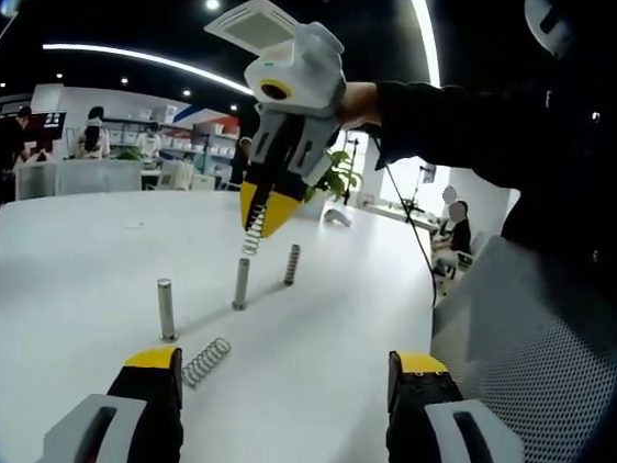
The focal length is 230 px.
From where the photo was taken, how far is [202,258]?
347 millimetres

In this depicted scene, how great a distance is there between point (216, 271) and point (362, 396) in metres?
0.25

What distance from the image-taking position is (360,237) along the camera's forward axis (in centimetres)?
79.5

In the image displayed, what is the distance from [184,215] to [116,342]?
0.52m

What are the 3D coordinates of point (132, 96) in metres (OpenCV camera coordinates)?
(-3.406, -2.801, 3.034)

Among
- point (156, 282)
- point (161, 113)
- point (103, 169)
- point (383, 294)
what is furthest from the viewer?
point (161, 113)

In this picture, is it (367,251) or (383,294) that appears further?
(367,251)

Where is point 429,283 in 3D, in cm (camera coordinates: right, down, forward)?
(27.4, 11.2, 46.3)

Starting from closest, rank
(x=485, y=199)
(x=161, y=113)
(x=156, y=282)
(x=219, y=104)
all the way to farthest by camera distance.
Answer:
(x=156, y=282) → (x=485, y=199) → (x=161, y=113) → (x=219, y=104)

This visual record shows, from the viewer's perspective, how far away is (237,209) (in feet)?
2.84

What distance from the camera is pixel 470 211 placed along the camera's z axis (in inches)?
133.71

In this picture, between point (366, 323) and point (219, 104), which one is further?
point (219, 104)

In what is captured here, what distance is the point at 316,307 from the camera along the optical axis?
281 mm

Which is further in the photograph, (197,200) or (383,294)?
(197,200)

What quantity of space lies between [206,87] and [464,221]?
5447mm

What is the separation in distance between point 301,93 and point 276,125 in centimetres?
5.7

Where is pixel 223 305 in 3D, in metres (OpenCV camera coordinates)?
(-0.094, 0.082, 0.238)

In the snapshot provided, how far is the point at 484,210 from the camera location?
308.6 centimetres

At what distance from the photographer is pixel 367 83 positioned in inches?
8.86

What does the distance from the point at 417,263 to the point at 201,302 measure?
57.5 centimetres

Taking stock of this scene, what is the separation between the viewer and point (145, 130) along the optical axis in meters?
3.51

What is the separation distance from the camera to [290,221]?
2.722ft

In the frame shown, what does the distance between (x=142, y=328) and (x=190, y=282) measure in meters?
0.11
